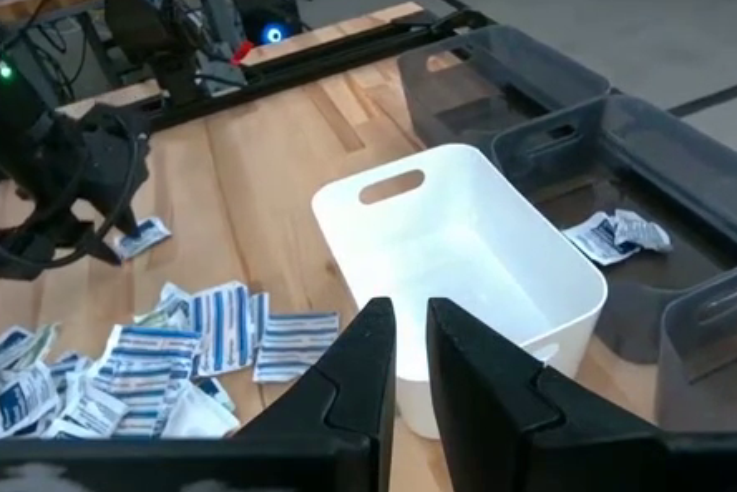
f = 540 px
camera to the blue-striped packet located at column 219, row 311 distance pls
441 millimetres.
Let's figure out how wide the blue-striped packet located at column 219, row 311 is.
40 millimetres.
